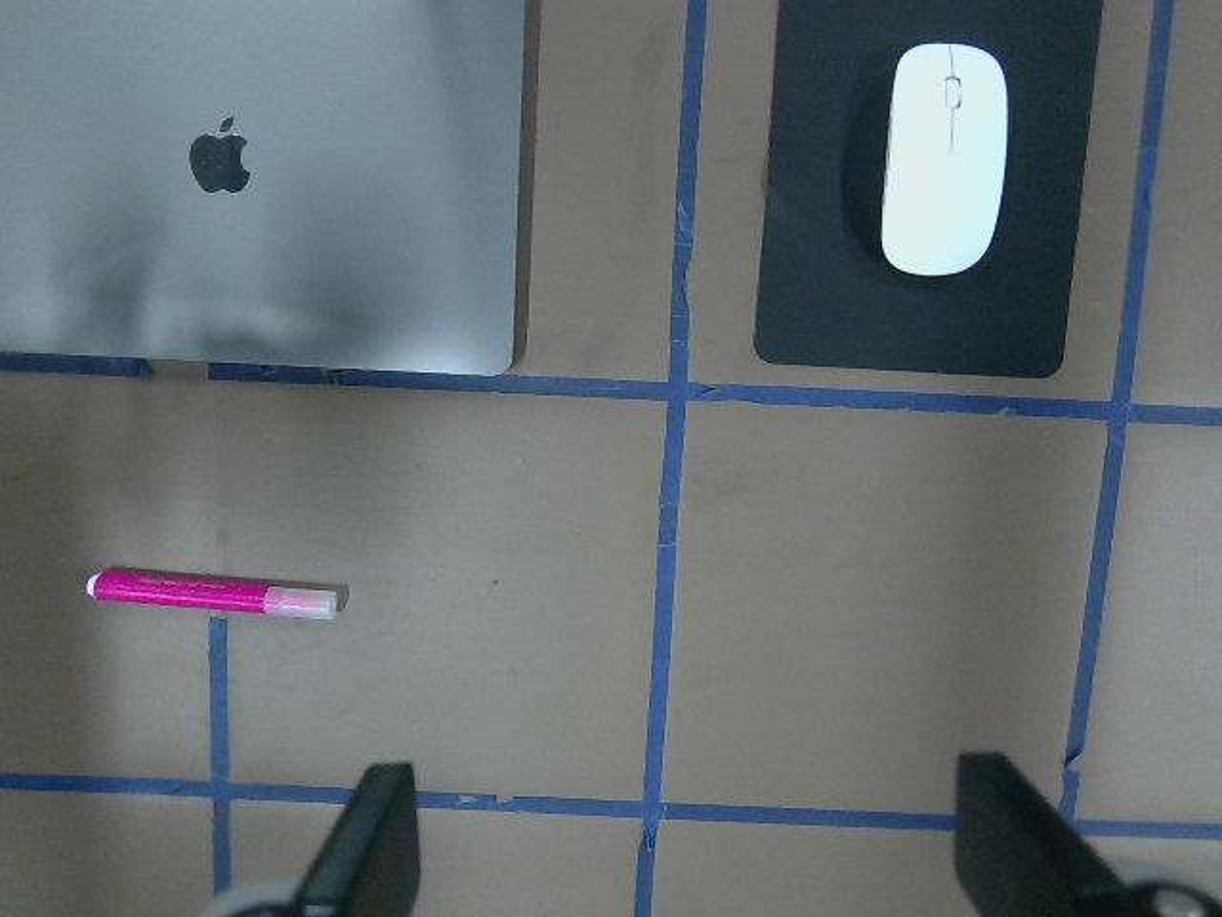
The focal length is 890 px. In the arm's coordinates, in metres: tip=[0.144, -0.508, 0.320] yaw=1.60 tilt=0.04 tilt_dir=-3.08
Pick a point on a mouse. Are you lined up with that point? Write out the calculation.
Mouse: pixel (948, 128)
Going straight down, the gripper lands at: (640, 521)
Offset right in the picture ≈ 0.156 m
Offset up in the picture ≈ 0.196 m
Picture right, in the arm's axes = (cos(yaw), sin(yaw)) = (cos(1.60), sin(1.60)) = (-0.029, 1.000)
Picture up, in the arm's axes = (-sin(yaw), cos(yaw)) = (-1.000, -0.029)
Move = offset right * picture right + offset up * picture up = 0.156 * (-0.029, 1.000) + 0.196 * (-1.000, -0.029) = (-0.201, 0.150) m
New position = tip + move = (0.144, -0.508) + (-0.201, 0.150) = (-0.057, -0.358) m
Length of the move = sqrt((-0.201)^2 + 0.150^2) = 0.251 m
Lined up (within 0.02 m)? 0.251 >= 0.02, so no
